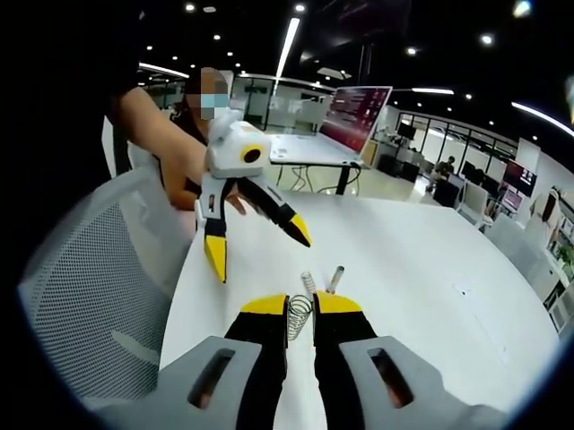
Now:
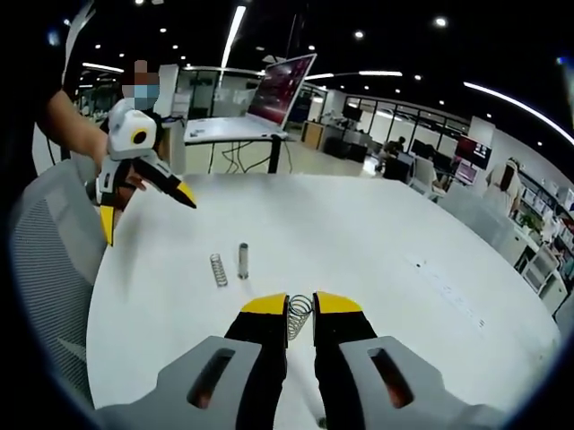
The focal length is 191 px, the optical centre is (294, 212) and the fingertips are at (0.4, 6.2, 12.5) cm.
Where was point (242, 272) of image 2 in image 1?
[330, 289]
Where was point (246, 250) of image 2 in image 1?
[341, 272]
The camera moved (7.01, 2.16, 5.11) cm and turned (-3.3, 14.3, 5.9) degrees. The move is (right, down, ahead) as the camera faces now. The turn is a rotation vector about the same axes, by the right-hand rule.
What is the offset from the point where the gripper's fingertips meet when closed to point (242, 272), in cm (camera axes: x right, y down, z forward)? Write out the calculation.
Match in image 1: (330, 289)
Lens distortion: too large to triangulate
Depth ≈ 24.7 cm
Right of the camera ≈ -7.1 cm
Down from the camera ≈ 8.4 cm
Offset = (right, down, depth) - fingertips = (-7.1, 8.4, 24.7) - (0.4, 6.2, 12.5) = (-7.5, 2.2, 12.2) cm
Between the fingers? no
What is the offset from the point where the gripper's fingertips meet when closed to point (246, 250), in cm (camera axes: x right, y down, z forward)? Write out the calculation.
Match in image 1: (341, 272)
Lens distortion: too large to triangulate
Depth ≈ 22.7 cm
Right of the camera ≈ -5.9 cm
Down from the camera ≈ 4.7 cm
Offset = (right, down, depth) - fingertips = (-5.9, 4.7, 22.7) - (0.4, 6.2, 12.5) = (-6.3, -1.5, 10.2) cm
Between the fingers? no
